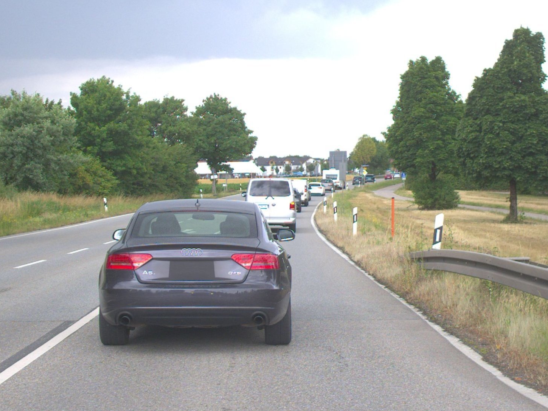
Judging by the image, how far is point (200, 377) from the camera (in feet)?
34.3

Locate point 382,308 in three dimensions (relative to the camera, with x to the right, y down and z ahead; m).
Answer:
(1.37, 1.30, 16.43)

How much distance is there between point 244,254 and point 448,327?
376cm

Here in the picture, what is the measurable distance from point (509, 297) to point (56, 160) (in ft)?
205

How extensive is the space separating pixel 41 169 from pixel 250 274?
64.9m

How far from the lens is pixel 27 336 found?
13.2m

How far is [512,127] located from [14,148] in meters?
27.8

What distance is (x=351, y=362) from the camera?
1143cm

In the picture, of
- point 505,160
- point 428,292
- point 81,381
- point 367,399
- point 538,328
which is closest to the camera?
point 367,399

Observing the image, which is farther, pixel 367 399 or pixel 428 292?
pixel 428 292

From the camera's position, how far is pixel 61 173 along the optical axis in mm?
76286

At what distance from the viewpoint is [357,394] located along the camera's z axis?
9.70m

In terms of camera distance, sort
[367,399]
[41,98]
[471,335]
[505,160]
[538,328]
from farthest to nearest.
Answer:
[41,98] → [505,160] → [471,335] → [538,328] → [367,399]

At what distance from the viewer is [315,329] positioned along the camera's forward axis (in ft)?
46.1

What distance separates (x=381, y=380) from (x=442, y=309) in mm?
5149

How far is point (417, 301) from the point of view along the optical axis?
57.2 ft

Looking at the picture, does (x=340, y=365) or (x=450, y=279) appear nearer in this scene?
(x=340, y=365)

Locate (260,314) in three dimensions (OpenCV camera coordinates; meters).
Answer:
(-0.11, 0.94, 11.16)

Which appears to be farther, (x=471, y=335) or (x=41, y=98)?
(x=41, y=98)

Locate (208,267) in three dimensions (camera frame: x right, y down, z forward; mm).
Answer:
(-570, 537, 11223)

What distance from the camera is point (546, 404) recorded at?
9.19 metres

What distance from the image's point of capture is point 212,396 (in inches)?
376

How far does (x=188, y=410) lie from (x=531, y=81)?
61569 millimetres
